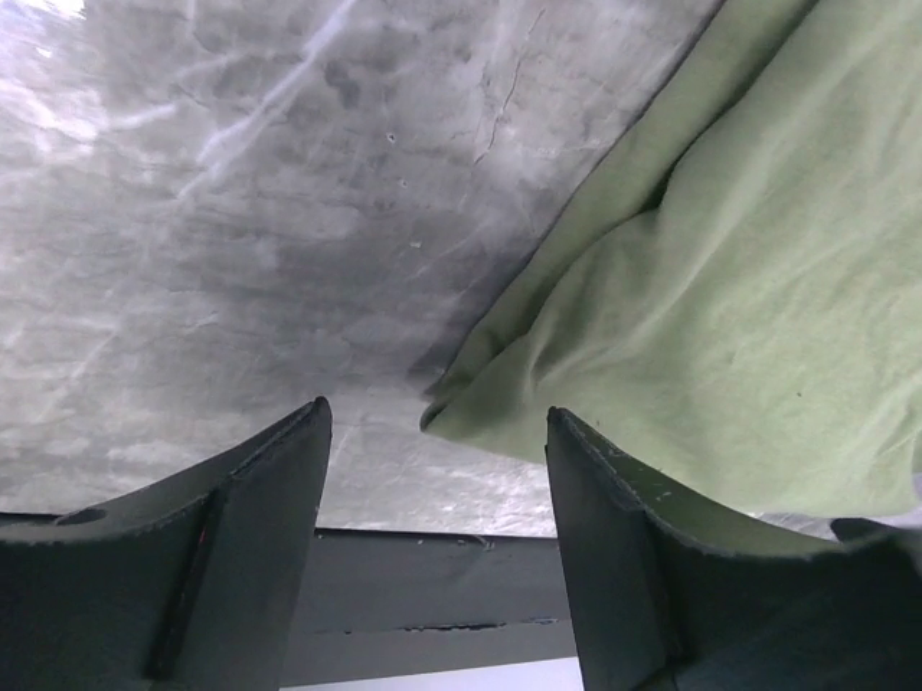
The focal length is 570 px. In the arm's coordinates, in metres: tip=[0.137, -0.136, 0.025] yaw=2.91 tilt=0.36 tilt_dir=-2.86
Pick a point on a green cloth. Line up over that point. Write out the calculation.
Green cloth: pixel (715, 305)
Where the gripper would land: (418, 369)
Offset right in the picture ≈ 0.075 m
Offset up in the picture ≈ 0.023 m
Picture right, in the arm's axes = (cos(yaw), sin(yaw)) = (cos(2.91), sin(2.91)) = (-0.973, 0.230)
Picture up, in the arm's axes = (-sin(yaw), cos(yaw)) = (-0.230, -0.973)
Move = offset right × picture right + offset up × picture up = 0.075 × (-0.973, 0.230) + 0.023 × (-0.230, -0.973) = (-0.078, -0.005) m
Goal = tip + move = (0.137, -0.136) + (-0.078, -0.005) = (0.059, -0.141) m
Length of the move = √((-0.078)² + (-0.005)²) = 0.078 m
Lined up to begin with (within 0.02 m)? 0.078 ≥ 0.02, so no
